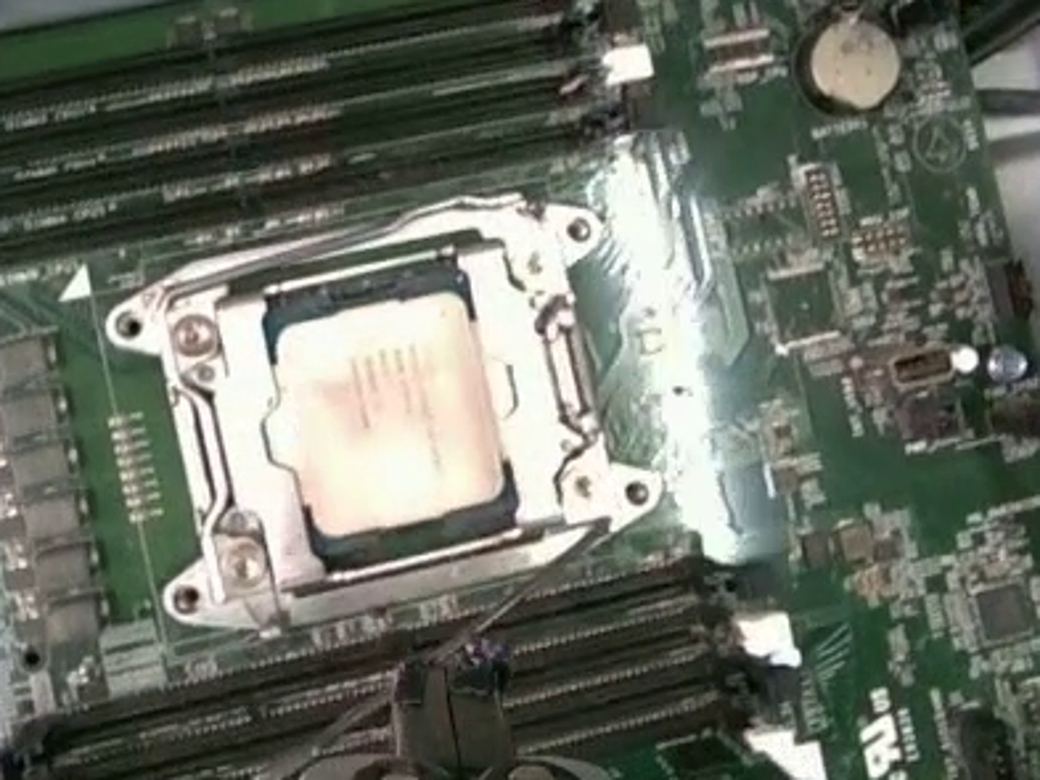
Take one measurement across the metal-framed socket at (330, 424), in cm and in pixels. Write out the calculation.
Actual size ~ 8.4 cm
Opposite edges: (183, 459), (585, 364)
Apparent size = sqrt((585 - 183)**2 + (459 - 364)**2) = 413 px
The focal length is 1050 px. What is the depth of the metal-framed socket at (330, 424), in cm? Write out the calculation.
Distance from the camera = focal length * actual size / apparent size = 1050 * 8.4 / 413 = 21.4 cm
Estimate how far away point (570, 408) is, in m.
0.215
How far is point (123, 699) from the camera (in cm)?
20.7
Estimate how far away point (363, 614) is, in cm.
21.2
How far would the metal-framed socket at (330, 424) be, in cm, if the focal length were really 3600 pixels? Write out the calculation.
Distance from the camera = focal length * actual size / apparent size = 3600 * 8.4 / 413 = 73.2 cm
